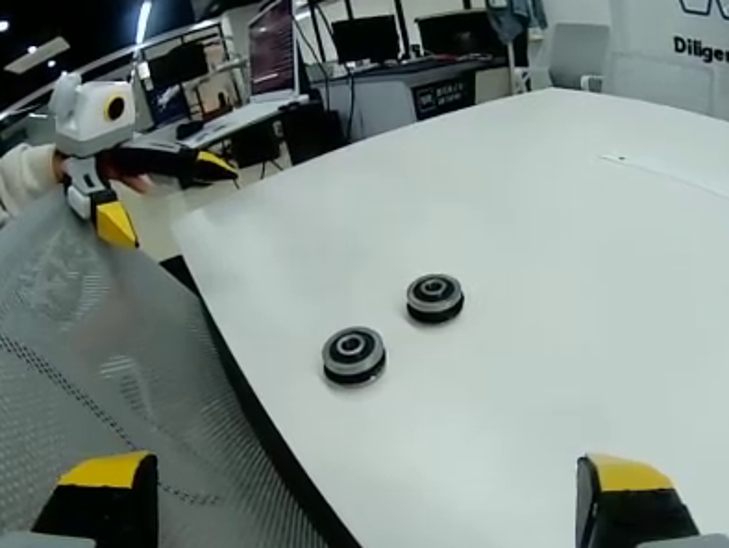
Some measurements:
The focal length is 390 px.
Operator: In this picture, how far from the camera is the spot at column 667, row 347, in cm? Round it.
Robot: approx. 21cm
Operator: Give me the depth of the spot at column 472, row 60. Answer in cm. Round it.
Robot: approx. 220cm
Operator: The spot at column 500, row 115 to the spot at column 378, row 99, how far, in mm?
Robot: approx. 1710mm
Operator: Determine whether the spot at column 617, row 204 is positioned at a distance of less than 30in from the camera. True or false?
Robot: true
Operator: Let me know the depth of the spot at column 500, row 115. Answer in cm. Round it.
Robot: approx. 81cm
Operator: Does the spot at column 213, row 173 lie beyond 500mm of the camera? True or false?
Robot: false
